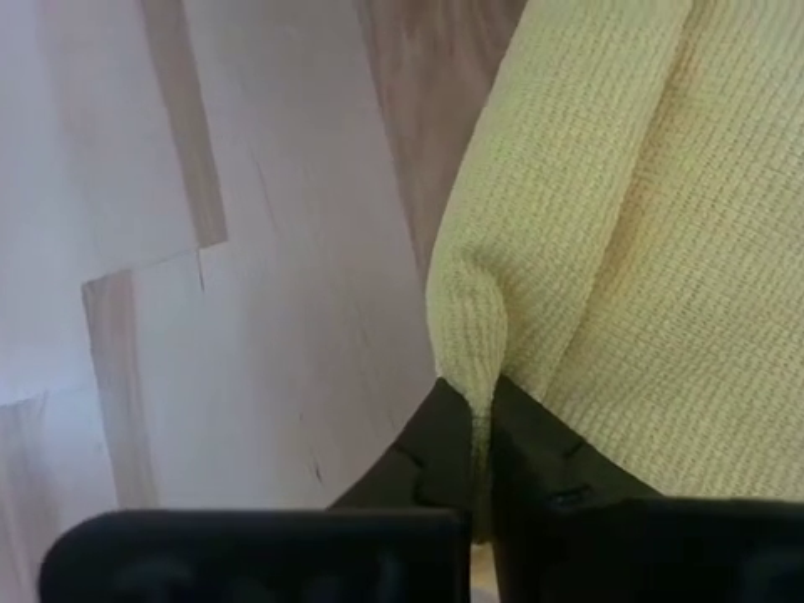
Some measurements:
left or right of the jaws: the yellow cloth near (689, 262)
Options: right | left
right
